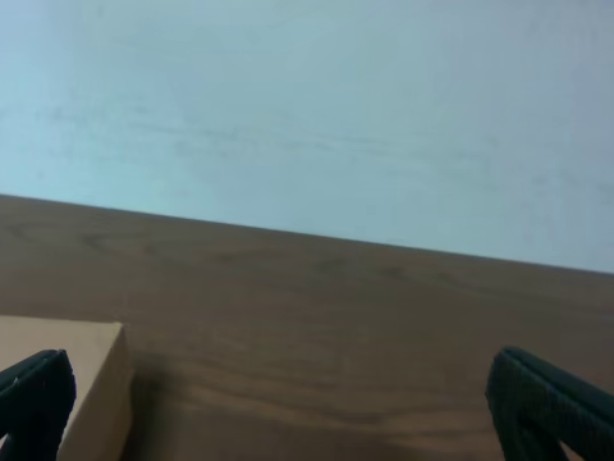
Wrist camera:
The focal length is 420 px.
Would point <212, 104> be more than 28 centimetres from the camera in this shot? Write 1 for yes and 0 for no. 1
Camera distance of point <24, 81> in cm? Approx. 56.8 centimetres.
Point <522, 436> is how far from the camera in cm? Approx. 8.7 centimetres.
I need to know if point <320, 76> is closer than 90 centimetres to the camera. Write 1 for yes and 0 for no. 1
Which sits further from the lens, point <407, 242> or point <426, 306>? Point <407, 242>.
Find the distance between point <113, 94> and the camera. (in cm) Approx. 56.9 centimetres.
